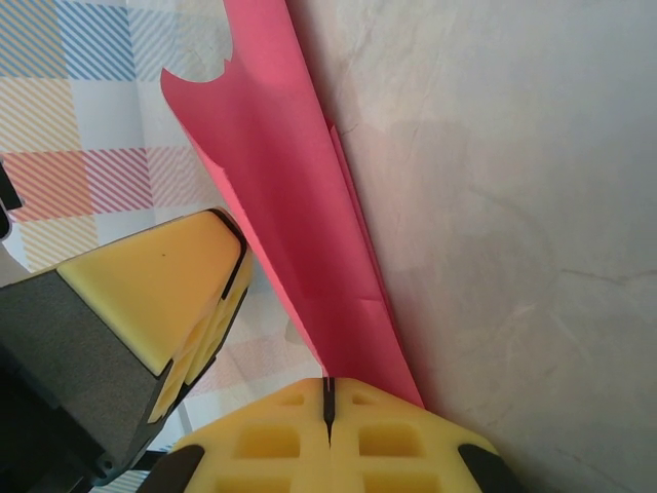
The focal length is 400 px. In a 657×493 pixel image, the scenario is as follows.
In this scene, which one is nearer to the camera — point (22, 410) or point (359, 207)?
point (359, 207)

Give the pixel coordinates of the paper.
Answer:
(276, 175)

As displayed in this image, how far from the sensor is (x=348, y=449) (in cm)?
6.1

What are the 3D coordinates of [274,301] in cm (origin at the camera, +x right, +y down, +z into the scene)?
(-1.9, 2.0, 15.3)

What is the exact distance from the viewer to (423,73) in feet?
0.219

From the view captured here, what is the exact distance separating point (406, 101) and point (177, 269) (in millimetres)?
68

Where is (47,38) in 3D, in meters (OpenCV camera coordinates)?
(-0.334, -0.254, 0.484)

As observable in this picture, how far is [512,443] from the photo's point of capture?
62 mm

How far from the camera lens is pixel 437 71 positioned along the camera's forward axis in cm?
6.4

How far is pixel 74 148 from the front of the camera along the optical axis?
1.732ft

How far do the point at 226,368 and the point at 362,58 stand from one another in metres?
0.224

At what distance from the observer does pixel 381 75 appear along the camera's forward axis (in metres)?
0.076

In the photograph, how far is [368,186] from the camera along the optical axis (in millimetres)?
86

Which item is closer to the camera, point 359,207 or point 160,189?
point 359,207

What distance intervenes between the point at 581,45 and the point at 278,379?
0.149 metres

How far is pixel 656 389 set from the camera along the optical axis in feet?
0.143

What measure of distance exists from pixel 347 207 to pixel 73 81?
56.7 centimetres

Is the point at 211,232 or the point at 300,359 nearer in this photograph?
the point at 211,232
